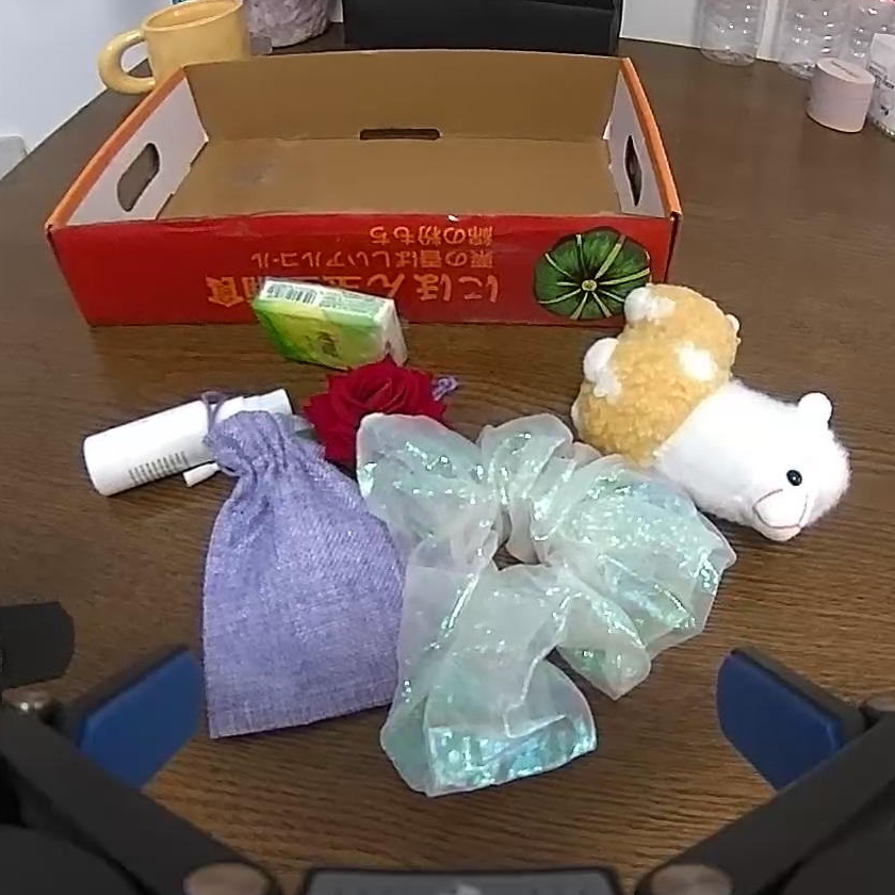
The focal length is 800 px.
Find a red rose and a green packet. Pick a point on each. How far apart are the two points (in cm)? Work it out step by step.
Red rose: at (388, 386), depth ~ 33.3 cm
Green packet: at (316, 324), depth ~ 35.9 cm
Offset across the image ~ 4.8 cm
Depth offset = 35.9 - 33.3 = 2.6 cm
Straight-line distance = sqrt(offset across the image**2 + depth offset**2) = sqrt(4.8**2 + 2.6**2) = 5.5 cm
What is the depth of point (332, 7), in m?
0.75
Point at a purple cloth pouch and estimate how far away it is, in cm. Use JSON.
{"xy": [305, 573], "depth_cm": 28.7}
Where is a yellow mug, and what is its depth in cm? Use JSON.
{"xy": [198, 30], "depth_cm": 58.6}
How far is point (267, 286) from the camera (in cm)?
36.3
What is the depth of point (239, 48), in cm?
62.7
